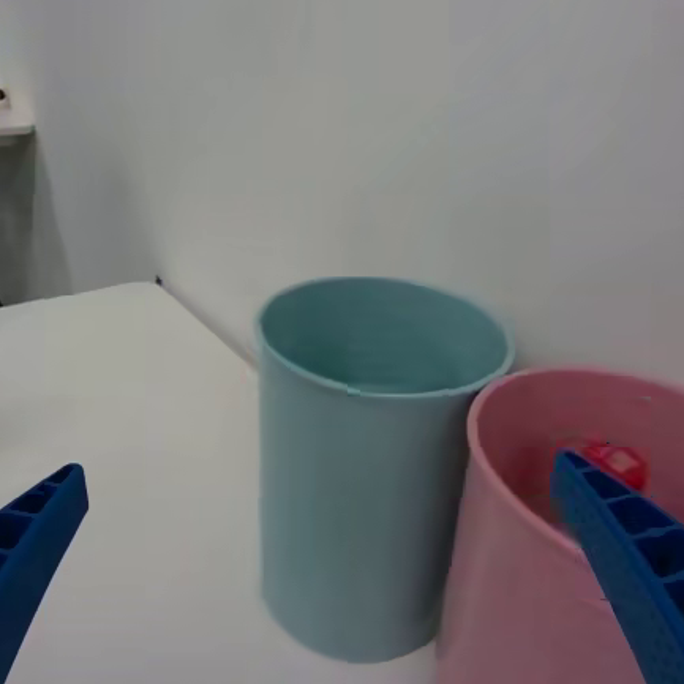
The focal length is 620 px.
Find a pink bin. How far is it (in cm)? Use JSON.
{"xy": [526, 643], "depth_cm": 27.2}
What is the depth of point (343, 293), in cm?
47.2
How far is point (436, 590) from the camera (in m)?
0.410
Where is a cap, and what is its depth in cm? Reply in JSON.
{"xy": [618, 460], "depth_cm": 31.3}
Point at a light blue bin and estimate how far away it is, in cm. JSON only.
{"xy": [360, 484], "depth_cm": 35.5}
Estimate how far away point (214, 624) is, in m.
0.440
